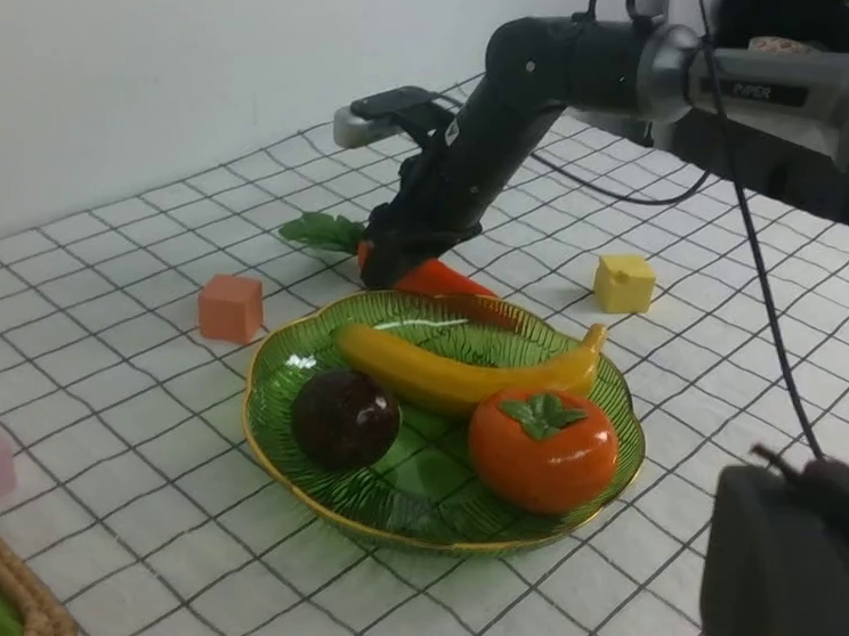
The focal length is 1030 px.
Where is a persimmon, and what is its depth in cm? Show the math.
Position in the image: (540, 434)
Edge pixels: (469, 448), (616, 455)
Apparent size = sqrt((616 - 469)**2 + (455 - 448)**2) = 147 px
True size ~ 8.4 cm
Distance from the camera = focal length * true size / apparent size = 1030 * 8.4 / 147 = 58.9 cm
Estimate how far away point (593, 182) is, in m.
1.060
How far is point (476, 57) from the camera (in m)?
1.198
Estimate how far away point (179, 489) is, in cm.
62.6
